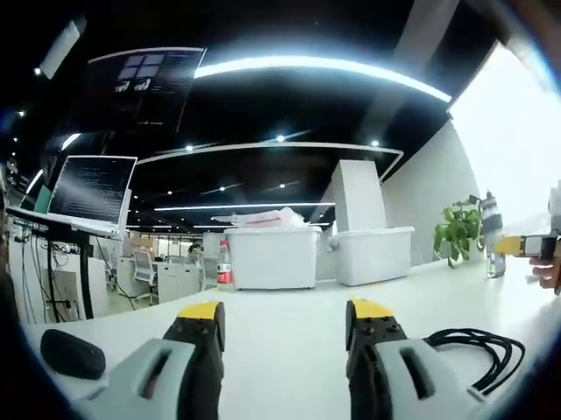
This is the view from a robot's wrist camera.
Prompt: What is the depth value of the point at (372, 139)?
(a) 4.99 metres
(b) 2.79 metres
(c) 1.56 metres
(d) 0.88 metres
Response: b

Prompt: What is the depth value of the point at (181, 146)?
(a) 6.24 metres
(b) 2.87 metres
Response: b

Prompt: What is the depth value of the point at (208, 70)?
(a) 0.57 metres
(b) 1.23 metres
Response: b

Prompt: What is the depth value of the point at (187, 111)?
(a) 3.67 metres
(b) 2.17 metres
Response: b

